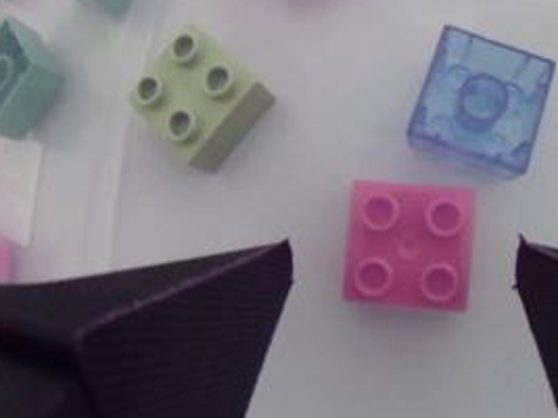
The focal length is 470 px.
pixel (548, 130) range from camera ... 12.1 centimeters
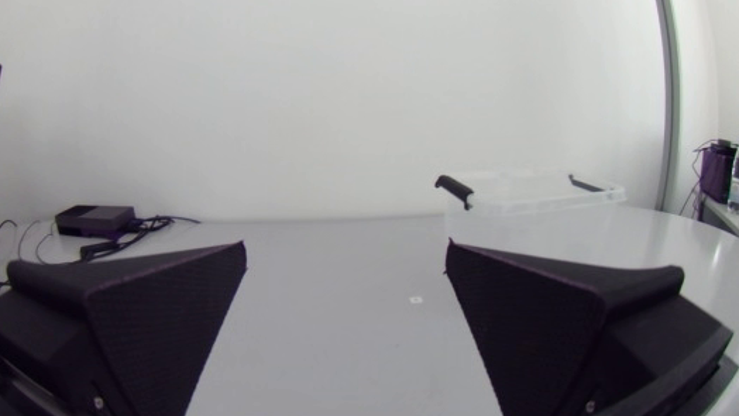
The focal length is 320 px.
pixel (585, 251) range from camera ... 41.4 centimeters
